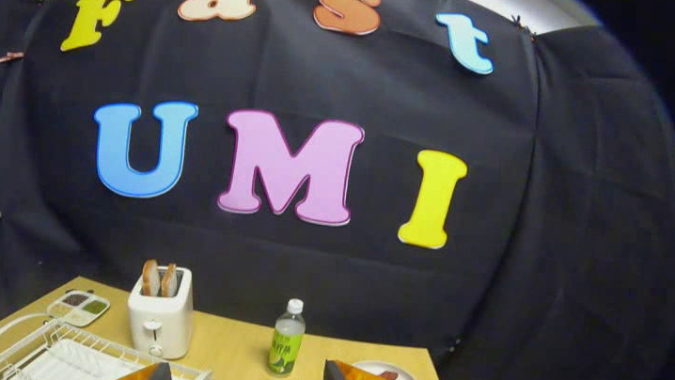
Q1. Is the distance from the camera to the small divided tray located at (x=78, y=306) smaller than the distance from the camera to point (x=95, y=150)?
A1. yep

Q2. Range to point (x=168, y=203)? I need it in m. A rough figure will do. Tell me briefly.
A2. The z-distance from the camera to point (x=168, y=203) is 0.75 m.

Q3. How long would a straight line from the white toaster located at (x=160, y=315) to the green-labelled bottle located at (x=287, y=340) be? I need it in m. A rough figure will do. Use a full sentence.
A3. Measured in 3D, the distance from the white toaster located at (x=160, y=315) to the green-labelled bottle located at (x=287, y=340) is 0.25 m.

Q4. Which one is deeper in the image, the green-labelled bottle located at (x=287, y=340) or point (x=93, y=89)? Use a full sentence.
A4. Of point (x=93, y=89) and the green-labelled bottle located at (x=287, y=340), the more remote from the camera is point (x=93, y=89).

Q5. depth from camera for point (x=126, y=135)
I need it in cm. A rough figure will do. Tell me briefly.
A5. Measured from the camera, point (x=126, y=135) is 71 cm away.

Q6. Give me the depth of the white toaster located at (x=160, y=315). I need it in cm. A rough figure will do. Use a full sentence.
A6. The white toaster located at (x=160, y=315) sits 45 cm from the camera.

